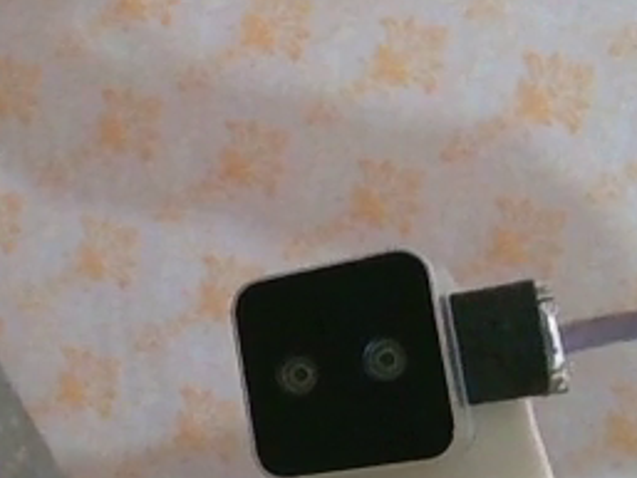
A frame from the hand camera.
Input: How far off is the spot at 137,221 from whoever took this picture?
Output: Maybe 693 mm.
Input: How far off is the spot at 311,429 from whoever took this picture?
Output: Maybe 193 mm.
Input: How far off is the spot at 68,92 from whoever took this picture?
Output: Maybe 704 mm.
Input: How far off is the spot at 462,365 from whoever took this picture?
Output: Maybe 196 mm.
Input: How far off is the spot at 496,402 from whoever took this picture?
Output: Maybe 200 mm.
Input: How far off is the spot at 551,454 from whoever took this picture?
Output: Maybe 655 mm.
